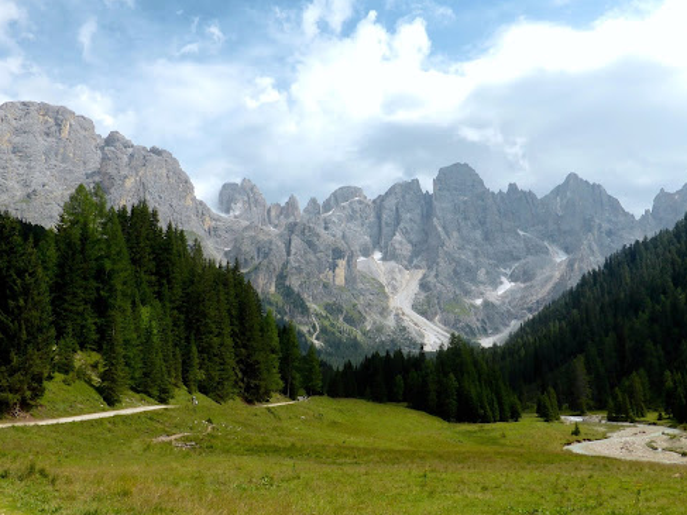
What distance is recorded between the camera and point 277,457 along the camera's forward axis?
4679 cm

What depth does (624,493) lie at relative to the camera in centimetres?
2972

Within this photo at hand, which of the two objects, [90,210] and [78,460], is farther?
[90,210]

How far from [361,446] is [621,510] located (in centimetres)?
4056

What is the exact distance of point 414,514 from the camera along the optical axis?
75.2 ft

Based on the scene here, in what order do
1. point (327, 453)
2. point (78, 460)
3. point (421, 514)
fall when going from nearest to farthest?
1. point (421, 514)
2. point (78, 460)
3. point (327, 453)

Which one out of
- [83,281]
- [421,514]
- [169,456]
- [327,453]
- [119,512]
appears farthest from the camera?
[83,281]

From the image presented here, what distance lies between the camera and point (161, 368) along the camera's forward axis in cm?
7217

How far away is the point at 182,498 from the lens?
70.2 feet

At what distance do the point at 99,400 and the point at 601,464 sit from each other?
180 ft

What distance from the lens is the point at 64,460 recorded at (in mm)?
35244

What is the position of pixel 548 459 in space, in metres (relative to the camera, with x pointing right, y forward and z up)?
(23.23, 55.08, -22.84)

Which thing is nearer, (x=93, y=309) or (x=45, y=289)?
(x=45, y=289)

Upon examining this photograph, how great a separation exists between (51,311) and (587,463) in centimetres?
6056

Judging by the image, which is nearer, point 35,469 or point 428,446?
point 35,469

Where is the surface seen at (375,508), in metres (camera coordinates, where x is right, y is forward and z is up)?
(1.62, 23.97, -12.06)

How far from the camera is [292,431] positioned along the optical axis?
69.4 m

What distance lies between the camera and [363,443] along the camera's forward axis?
218ft

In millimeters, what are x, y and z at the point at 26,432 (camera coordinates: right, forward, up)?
(-24777, 41306, -13762)

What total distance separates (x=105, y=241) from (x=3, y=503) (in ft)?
203

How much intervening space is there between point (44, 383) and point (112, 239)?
90.5ft

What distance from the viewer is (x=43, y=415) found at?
49.3 meters

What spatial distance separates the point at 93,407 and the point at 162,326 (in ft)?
76.6
